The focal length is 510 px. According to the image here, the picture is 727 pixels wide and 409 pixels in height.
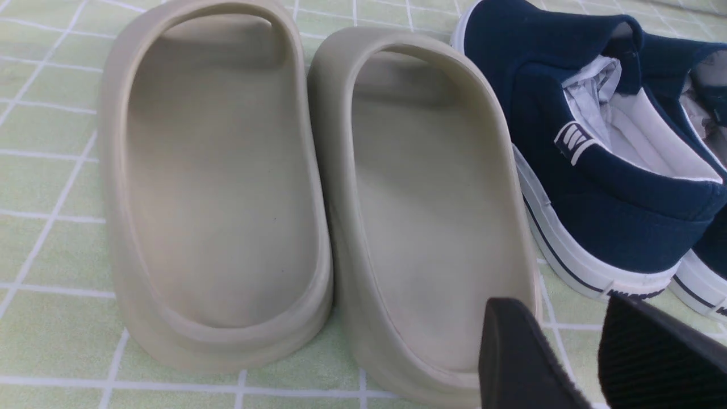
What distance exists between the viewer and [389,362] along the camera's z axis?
193mm

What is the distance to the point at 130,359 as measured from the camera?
196mm

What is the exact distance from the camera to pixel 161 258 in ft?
0.706

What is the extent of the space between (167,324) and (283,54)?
163mm

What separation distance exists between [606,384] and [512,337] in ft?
0.104

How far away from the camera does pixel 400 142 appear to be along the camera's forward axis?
11.34 inches

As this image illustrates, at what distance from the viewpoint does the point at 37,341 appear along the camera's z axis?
0.635 ft

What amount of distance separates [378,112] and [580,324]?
15.8 centimetres

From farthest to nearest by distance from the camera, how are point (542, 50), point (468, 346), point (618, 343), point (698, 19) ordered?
point (698, 19) → point (542, 50) → point (468, 346) → point (618, 343)

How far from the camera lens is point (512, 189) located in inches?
9.80

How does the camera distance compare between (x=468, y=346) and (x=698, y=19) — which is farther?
(x=698, y=19)

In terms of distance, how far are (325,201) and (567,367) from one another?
13.4 cm

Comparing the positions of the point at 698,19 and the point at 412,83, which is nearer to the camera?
the point at 412,83

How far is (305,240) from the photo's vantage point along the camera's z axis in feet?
0.738

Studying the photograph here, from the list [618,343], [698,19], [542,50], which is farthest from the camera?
[698,19]

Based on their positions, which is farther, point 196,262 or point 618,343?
point 196,262

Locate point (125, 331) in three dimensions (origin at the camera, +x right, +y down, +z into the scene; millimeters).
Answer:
(-95, 48, 203)

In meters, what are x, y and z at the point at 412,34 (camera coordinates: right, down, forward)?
(0.022, -0.084, 0.245)

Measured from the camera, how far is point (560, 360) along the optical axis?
234mm

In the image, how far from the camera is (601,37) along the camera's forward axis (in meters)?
0.276

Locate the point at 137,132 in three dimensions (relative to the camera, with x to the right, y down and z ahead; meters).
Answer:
(-0.112, -0.038, 0.252)

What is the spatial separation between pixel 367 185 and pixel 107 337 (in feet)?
0.441

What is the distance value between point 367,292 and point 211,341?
0.060 m
